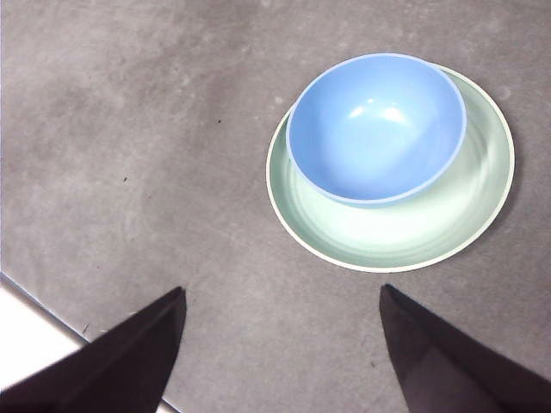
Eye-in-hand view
The 3D distance between the plate @ 412,227 and the bowl @ 375,129 comes to 10.3 centimeters.
The 3D distance between pixel 313,63 and pixel 365,176 comes to 15.0 centimeters.
The 3D distance between pixel 89,181 and pixel 157,209 comes to 10.2 centimeters.
